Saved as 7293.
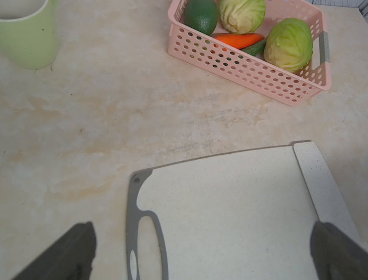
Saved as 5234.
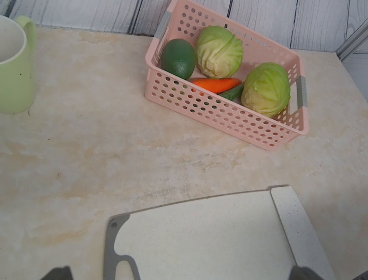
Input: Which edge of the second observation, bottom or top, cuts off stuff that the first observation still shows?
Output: Bottom
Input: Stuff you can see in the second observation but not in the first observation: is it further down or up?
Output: Up
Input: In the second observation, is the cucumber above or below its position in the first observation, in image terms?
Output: Below
